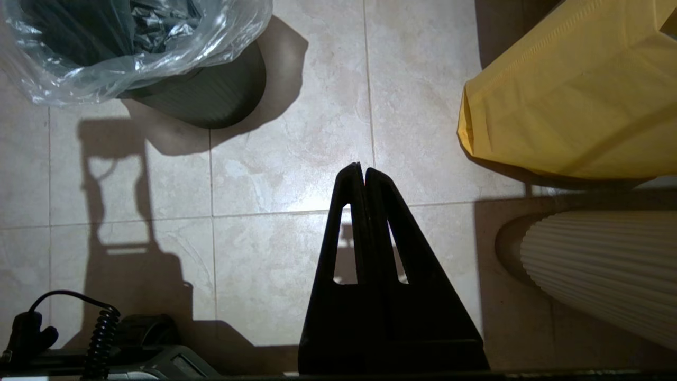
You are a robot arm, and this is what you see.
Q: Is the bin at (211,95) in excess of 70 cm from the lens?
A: Nope
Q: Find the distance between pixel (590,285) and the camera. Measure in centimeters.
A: 39.7 cm
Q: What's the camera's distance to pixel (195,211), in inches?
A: 24.8 in
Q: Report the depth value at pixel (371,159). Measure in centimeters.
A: 63.1 cm
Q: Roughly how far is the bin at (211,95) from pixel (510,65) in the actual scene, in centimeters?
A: 41.2 cm
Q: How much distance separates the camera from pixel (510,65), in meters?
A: 0.460 m
